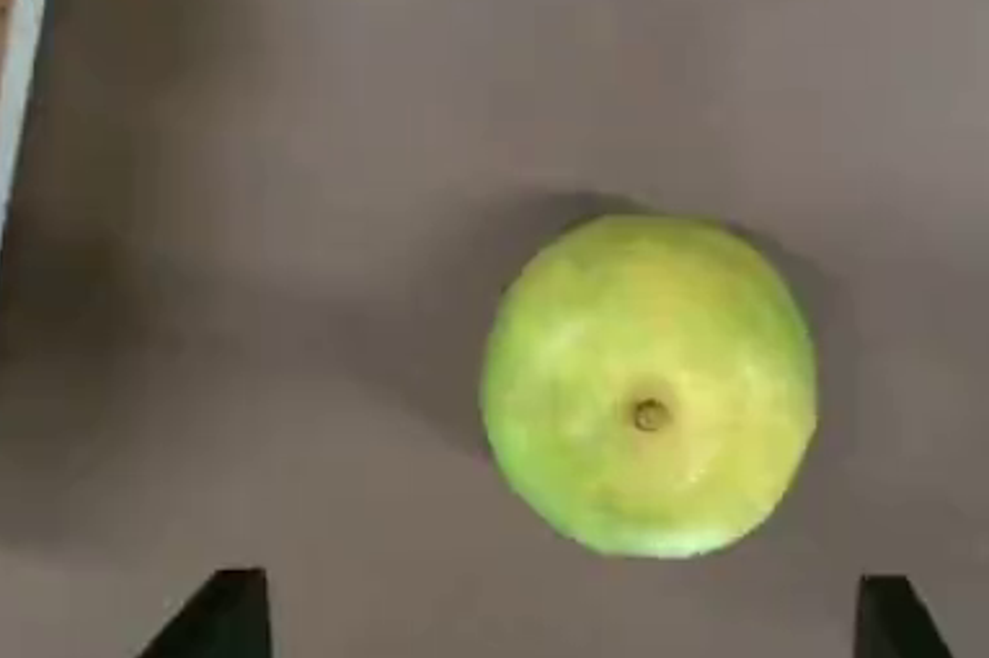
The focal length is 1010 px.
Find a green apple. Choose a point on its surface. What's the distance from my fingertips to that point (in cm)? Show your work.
Where the fingertips would meet: at (568, 589), depth ≈ 15.6 cm
Green apple: at (649, 390), depth ≈ 21.6 cm
Forward = object depth − fingertip depth = 21.6 − 15.6 = 6.0 cm
Right of the fingertips ≈ 1.4 cm
Down from the fingertips ≈ -2.4 cm
Total distance = √(forward² + right² + down²) = √(6.0² + 1.4² + (-2.4)²) = 6.6 cm
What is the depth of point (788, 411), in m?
0.224
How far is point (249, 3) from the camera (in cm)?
26.3
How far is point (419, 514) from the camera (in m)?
0.292
